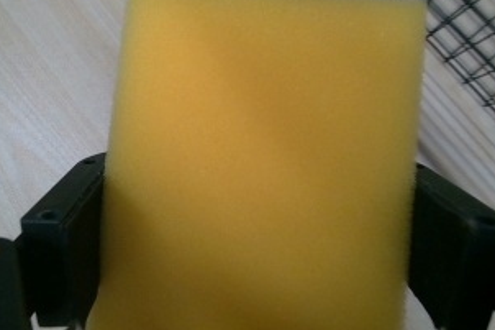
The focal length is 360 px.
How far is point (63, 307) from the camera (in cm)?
6.9
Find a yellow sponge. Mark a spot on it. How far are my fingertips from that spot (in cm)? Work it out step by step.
Where the fingertips would meet: pixel (239, 166), depth: about 11.2 cm
Yellow sponge: pixel (261, 163), depth: about 7.6 cm
Forward = object depth - fingertip depth = 7.6 - 11.2 = -3.6 cm
Right of the fingertips: about 0.2 cm
Down from the fingertips: about -0.3 cm
Straight-line distance = sqrt(forward^2 + right^2 + down^2) = sqrt((-3.6)^2 + 0.2^2 + (-0.3)^2) = 3.6 cm
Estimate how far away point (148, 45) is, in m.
0.079
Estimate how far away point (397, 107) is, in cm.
7.6
